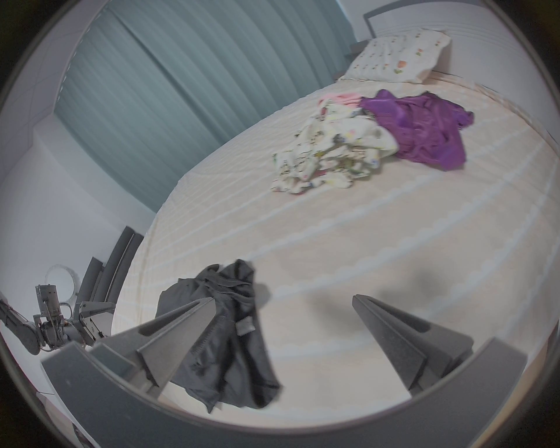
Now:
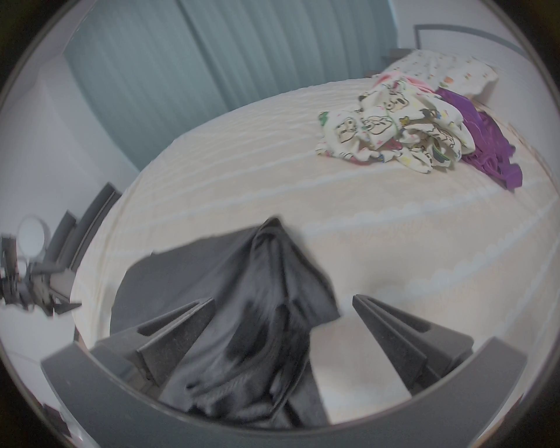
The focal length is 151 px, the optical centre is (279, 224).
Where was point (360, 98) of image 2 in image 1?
[296, 136]
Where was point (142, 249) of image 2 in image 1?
[170, 278]
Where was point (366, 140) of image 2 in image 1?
[297, 176]
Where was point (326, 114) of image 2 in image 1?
[275, 156]
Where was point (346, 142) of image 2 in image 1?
[286, 180]
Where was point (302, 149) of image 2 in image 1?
[264, 188]
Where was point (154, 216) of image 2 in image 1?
[175, 253]
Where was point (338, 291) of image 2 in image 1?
[273, 284]
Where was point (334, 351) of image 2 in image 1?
[270, 318]
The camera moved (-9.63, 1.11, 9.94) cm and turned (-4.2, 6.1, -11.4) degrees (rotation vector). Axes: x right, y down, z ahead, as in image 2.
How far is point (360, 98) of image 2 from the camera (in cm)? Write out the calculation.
Same point in image 1: (296, 136)
Lens distortion: too large to triangulate
Estimated depth ~ 19.7 cm
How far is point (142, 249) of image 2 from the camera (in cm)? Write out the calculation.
Same point in image 1: (170, 278)
Lens distortion: too large to triangulate
Estimated depth ~ 23.7 cm
